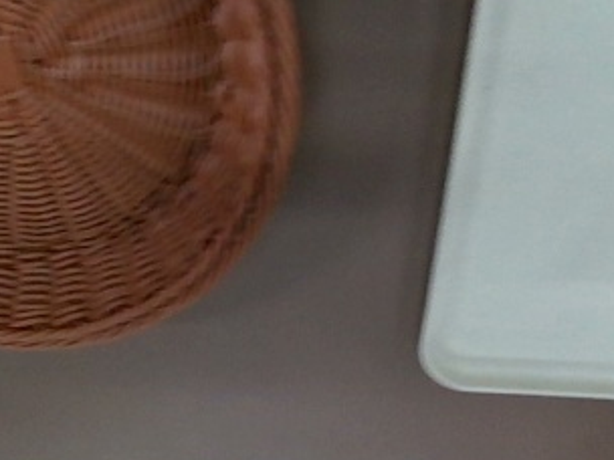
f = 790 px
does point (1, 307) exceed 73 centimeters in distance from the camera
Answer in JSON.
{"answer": false}
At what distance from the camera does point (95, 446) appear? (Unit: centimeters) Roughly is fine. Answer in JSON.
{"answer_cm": 52}
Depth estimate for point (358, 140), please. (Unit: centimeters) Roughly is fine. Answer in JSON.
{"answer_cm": 42}
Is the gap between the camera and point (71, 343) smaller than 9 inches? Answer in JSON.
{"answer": false}
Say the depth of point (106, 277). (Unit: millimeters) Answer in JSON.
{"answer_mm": 420}
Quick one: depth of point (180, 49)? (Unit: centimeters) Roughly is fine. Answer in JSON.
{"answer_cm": 38}
